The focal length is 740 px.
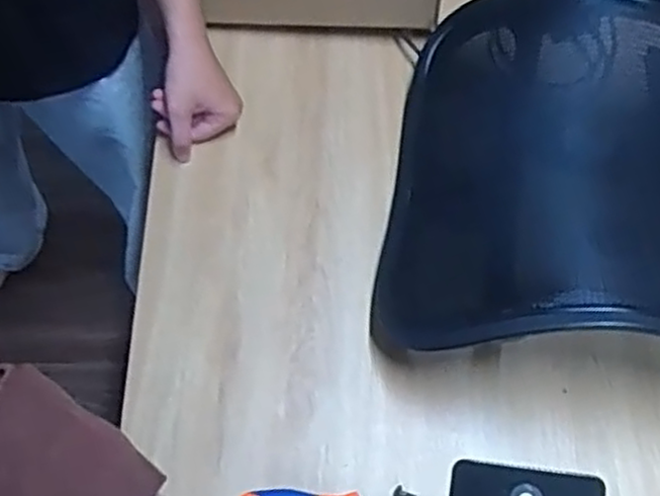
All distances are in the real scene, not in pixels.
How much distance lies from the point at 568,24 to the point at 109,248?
1333mm

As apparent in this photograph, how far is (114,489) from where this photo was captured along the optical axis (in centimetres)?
36.3

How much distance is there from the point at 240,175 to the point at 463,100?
0.270 m

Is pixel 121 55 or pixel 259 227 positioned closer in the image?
pixel 259 227

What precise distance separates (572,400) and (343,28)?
1.707ft

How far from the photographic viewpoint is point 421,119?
2.854 ft

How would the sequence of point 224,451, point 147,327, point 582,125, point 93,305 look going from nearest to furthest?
point 224,451, point 147,327, point 582,125, point 93,305

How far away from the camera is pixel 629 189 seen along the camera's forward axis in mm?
782

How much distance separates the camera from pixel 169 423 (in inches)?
27.62

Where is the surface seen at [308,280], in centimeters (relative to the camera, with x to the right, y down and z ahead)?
(-2.2, 3.5, 77.0)

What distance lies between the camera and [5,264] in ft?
5.245

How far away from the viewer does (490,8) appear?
33.81 inches

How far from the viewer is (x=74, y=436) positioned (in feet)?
1.225

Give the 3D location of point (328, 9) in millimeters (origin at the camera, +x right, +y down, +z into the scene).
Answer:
(0, -277, 911)

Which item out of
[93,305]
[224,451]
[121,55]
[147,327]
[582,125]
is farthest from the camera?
[93,305]

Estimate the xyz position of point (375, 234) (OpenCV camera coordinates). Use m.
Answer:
(0.049, -0.013, 0.795)

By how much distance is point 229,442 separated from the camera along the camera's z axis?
693mm

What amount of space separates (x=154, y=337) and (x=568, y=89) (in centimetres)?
53.9

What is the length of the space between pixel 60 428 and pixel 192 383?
350mm

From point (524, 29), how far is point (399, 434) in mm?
478

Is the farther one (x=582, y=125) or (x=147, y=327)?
(x=582, y=125)

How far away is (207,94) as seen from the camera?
0.839 meters

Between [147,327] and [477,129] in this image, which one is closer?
[147,327]
